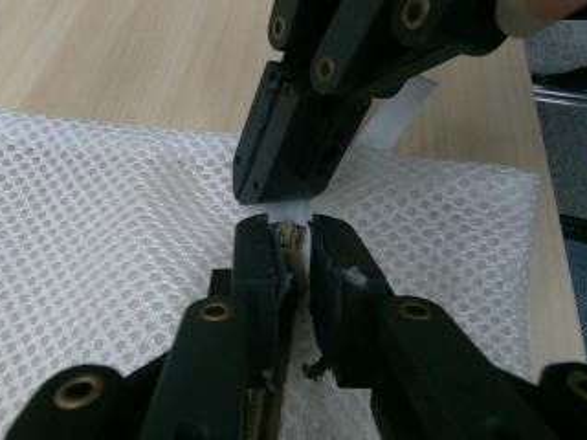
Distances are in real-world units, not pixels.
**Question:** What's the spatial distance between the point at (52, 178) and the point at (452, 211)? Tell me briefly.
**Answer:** I'd say 123 millimeters.

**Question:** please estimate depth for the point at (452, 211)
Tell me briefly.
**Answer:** Estimated at 119 millimeters.

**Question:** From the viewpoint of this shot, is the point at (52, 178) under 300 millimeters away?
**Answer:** Yes

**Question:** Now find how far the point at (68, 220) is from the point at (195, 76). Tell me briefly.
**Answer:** It's about 76 millimeters.

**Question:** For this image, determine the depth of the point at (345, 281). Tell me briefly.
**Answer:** Roughly 72 millimeters.

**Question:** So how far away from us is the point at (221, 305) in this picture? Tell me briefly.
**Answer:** Estimated at 66 millimeters.

